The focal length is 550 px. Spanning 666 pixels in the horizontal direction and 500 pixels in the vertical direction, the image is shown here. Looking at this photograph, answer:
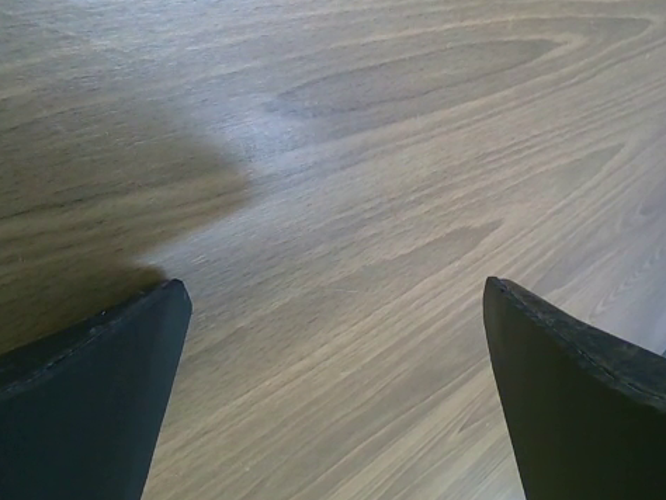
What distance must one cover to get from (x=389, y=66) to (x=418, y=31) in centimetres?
1.6

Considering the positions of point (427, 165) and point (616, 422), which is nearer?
point (616, 422)

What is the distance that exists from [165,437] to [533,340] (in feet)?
0.387

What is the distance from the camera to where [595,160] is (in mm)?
314

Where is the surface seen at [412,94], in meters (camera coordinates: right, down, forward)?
(0.028, -0.054, 0.189)

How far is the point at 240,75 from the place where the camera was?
0.143 m

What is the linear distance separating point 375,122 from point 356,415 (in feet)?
0.417

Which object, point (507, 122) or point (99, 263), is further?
point (507, 122)

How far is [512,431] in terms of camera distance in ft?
0.410

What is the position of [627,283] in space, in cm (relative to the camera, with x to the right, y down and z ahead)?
(24.3, 2.7, 44.3)

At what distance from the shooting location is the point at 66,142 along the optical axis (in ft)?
0.398

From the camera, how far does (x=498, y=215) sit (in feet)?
0.853

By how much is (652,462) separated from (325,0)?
0.135 meters

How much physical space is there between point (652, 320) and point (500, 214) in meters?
0.390

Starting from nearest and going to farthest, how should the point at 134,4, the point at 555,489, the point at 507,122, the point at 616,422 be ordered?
the point at 616,422 → the point at 555,489 → the point at 134,4 → the point at 507,122

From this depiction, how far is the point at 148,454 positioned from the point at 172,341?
0.027 meters

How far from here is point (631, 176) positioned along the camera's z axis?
0.362 metres

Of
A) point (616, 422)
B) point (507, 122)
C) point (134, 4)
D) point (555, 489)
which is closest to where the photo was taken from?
point (616, 422)

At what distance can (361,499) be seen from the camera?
0.271 metres

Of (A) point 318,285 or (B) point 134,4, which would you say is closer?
(B) point 134,4

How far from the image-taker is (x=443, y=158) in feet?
0.701

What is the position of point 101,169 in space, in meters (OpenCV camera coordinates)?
(-0.054, -0.019, 0.129)

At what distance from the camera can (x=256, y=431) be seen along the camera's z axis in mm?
199
